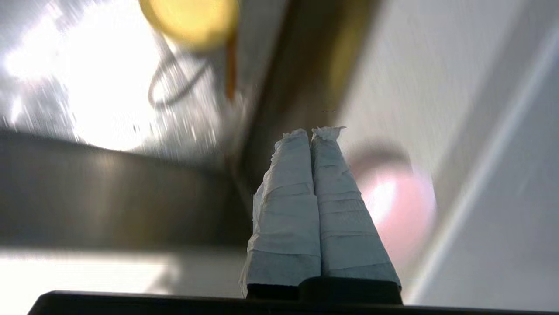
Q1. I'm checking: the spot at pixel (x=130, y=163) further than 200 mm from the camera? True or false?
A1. true

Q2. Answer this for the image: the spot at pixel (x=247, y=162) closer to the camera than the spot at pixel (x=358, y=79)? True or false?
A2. false

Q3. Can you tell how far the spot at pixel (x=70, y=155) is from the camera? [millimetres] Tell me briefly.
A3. The depth is 381 mm.

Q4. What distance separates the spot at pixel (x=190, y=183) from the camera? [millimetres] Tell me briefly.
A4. I'd say 425 mm.

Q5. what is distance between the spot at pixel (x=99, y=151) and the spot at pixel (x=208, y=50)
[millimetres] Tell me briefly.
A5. I get 215 mm.

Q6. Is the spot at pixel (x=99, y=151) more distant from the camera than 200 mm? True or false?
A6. true

